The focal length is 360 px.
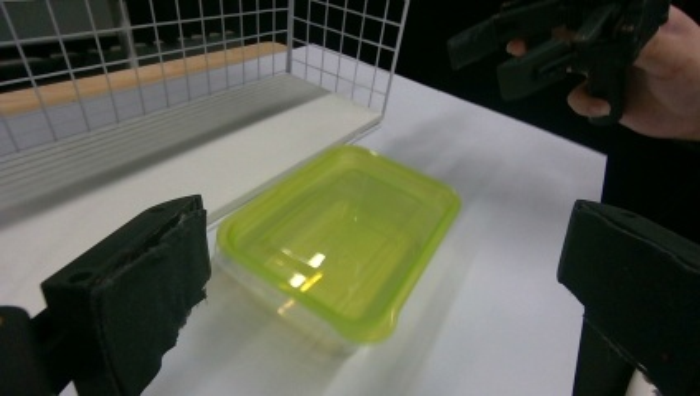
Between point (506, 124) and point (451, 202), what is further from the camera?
point (506, 124)

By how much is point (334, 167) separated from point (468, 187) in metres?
0.15

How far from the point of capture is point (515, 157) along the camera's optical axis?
17.01 inches

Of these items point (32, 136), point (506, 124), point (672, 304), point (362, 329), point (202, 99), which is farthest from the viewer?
point (506, 124)

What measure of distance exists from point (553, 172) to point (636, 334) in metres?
0.40

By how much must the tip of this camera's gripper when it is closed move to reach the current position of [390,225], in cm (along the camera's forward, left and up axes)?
(18.2, -2.4, -1.5)

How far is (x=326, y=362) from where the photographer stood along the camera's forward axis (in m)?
0.20

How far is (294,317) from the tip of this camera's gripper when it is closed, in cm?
13.4

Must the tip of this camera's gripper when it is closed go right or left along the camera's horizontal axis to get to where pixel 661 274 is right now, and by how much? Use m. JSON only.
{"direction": "right", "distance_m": 0.047}

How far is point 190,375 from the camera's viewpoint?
0.608 feet

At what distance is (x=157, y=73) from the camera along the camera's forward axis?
432 mm

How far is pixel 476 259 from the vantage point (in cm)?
28.5

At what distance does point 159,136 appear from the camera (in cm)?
32.4

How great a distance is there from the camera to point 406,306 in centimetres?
24.1

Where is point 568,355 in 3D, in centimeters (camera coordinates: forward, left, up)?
(23.0, -14.1, -10.2)

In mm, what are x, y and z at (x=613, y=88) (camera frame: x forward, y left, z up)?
(256, -189, 79)

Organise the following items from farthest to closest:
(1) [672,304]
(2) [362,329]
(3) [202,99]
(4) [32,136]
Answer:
(3) [202,99], (4) [32,136], (2) [362,329], (1) [672,304]

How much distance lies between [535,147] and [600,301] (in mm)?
437

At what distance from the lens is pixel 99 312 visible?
5.4 centimetres

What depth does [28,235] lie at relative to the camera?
0.22 metres

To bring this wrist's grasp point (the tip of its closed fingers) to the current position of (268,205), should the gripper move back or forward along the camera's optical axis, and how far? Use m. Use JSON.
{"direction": "forward", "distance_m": 0.115}

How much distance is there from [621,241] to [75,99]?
452 millimetres

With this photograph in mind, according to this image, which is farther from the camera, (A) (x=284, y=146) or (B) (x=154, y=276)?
(A) (x=284, y=146)

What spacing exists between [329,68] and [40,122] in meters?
0.37

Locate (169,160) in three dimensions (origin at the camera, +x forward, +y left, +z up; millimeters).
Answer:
(300, 152, 32)

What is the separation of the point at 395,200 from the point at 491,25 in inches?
6.18

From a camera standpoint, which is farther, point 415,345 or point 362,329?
point 415,345
